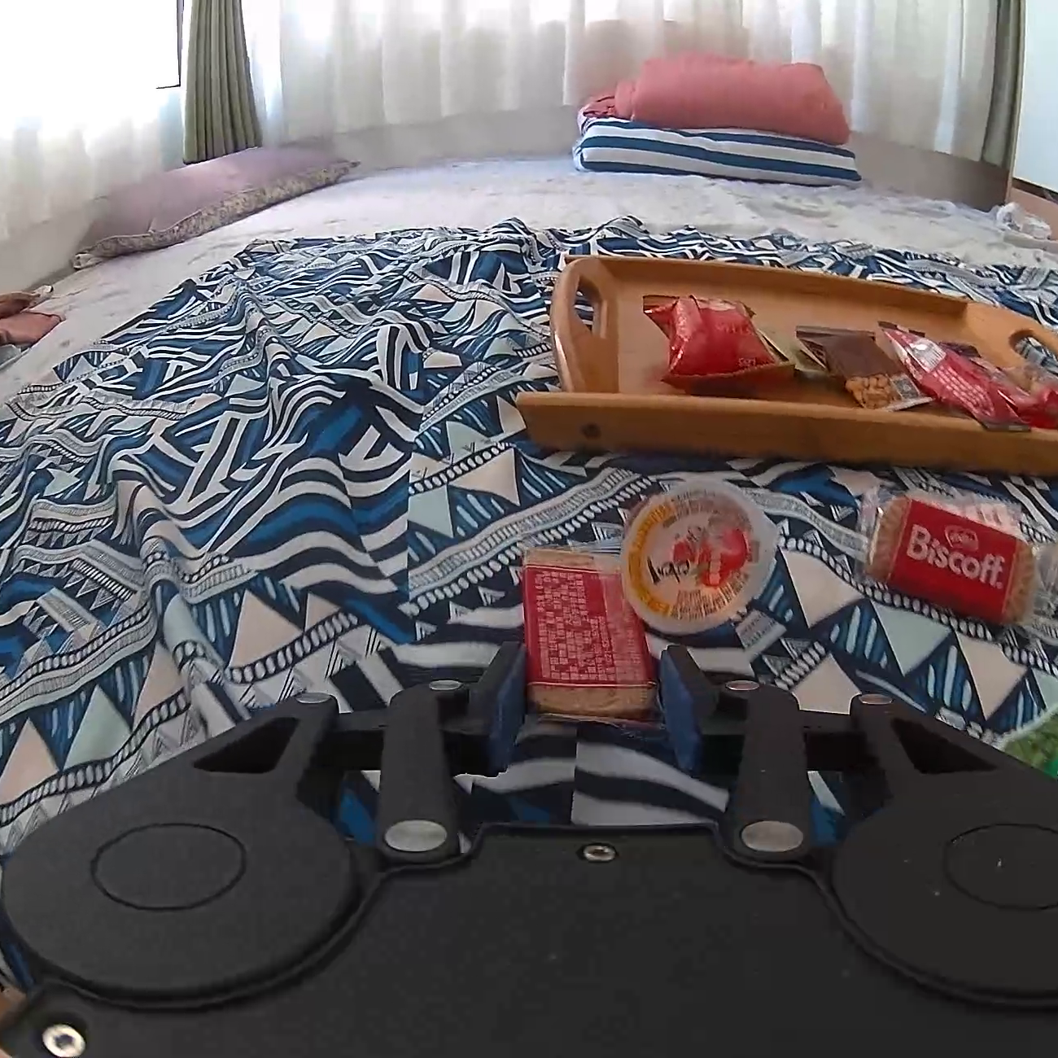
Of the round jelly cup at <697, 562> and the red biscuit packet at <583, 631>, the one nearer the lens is the red biscuit packet.
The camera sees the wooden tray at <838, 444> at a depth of 26.0 cm.
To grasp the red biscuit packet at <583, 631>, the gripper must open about 3.0 cm.
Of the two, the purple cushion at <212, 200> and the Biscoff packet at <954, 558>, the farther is the purple cushion.
